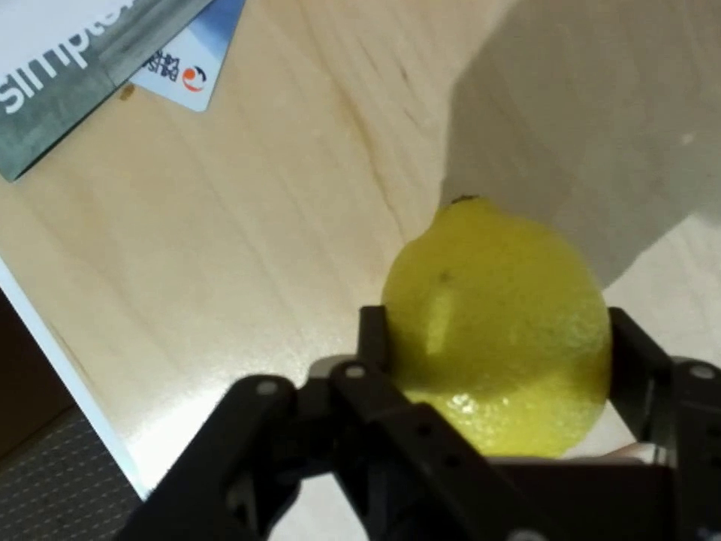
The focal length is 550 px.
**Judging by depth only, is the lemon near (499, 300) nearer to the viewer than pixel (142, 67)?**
yes

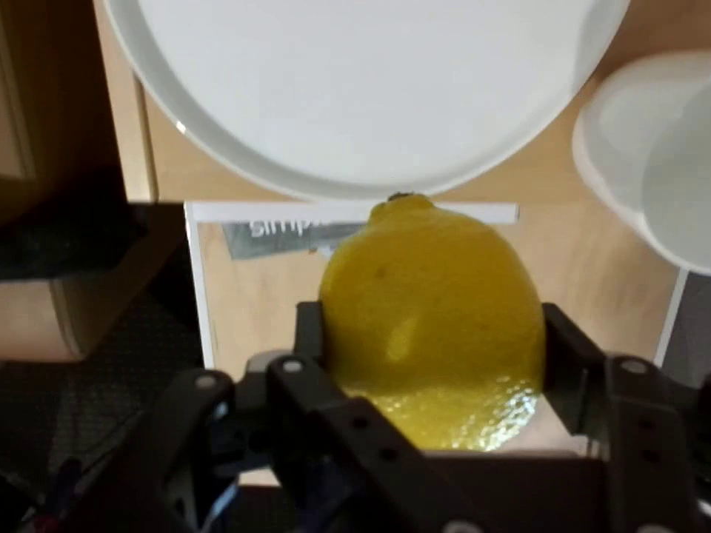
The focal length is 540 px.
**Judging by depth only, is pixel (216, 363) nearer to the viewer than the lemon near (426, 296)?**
no

